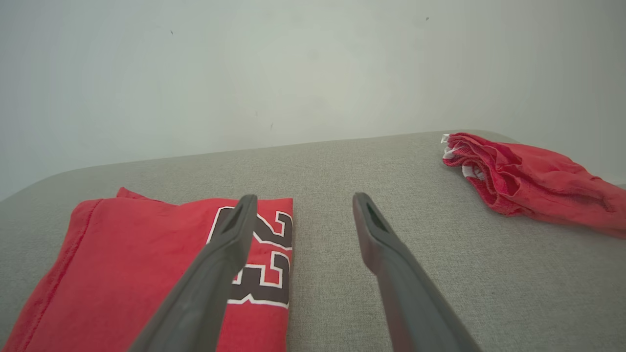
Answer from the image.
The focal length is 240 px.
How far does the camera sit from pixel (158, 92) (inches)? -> About 23.4 in
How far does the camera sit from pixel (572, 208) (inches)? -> About 8.2 in
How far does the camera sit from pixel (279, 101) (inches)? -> About 23.6 in
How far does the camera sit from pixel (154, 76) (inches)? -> About 22.7 in
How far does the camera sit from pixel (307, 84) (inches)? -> About 22.6 in
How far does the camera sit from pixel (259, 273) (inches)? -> About 7.1 in
